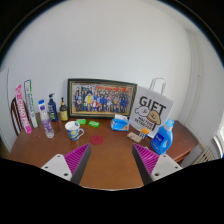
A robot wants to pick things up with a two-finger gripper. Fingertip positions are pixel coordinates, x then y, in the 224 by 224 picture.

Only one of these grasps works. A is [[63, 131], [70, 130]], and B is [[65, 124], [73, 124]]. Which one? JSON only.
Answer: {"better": "A", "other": "finger_hits_object"}

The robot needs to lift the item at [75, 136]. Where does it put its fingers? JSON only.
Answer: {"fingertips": [[66, 133], [80, 130]]}

